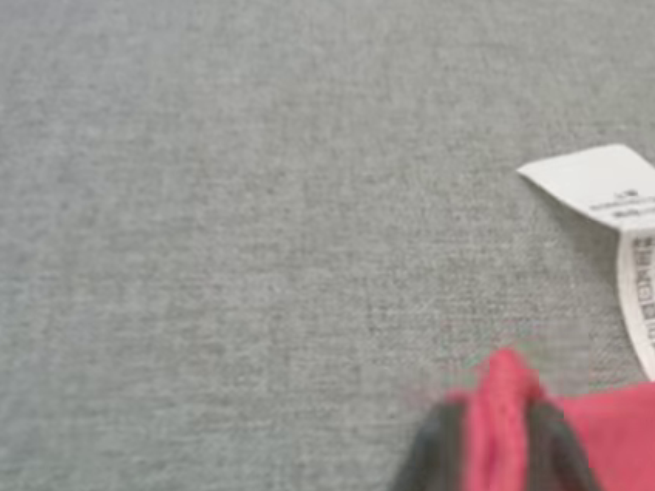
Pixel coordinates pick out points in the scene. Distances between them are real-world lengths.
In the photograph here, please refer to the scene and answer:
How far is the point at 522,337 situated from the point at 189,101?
0.083 m

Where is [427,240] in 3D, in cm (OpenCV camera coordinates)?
(1.7, -0.1, 13.3)

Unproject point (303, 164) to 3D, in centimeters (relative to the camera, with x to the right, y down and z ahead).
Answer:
(-0.4, -1.4, 14.7)

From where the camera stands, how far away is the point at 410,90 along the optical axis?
0.163m

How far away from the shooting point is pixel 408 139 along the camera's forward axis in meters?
0.151

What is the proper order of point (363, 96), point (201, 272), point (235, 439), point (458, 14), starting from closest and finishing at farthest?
1. point (235, 439)
2. point (201, 272)
3. point (363, 96)
4. point (458, 14)

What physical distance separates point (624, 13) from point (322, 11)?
2.89 inches

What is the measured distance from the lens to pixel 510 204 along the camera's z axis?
0.138 meters

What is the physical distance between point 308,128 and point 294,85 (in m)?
0.015

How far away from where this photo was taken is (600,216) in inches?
5.08

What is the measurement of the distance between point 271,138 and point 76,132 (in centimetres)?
3.5

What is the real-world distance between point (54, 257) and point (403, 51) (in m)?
0.085

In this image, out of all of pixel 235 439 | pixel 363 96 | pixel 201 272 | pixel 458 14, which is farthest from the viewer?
pixel 458 14

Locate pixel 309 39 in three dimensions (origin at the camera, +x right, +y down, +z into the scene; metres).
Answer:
(-0.003, -0.044, 0.177)

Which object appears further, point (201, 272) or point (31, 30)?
point (31, 30)

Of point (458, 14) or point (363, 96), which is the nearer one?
point (363, 96)

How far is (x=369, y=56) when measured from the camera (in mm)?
172

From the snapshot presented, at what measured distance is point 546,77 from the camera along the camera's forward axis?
0.543ft

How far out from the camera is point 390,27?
18.0 cm

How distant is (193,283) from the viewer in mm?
128

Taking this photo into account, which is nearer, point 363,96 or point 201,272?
point 201,272

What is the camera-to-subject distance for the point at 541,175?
14.2 centimetres

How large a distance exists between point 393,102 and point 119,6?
67 mm
